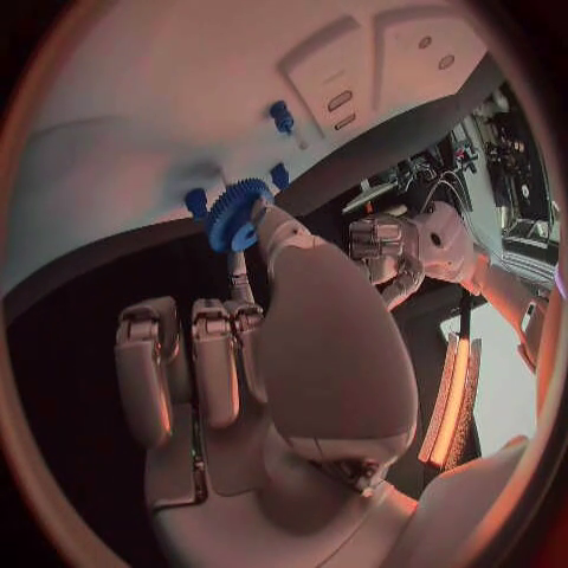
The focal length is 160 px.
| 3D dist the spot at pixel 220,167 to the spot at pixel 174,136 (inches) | 2.4 |
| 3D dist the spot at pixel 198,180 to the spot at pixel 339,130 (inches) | 6.1 |
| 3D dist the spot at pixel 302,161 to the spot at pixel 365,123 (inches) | 3.7 |
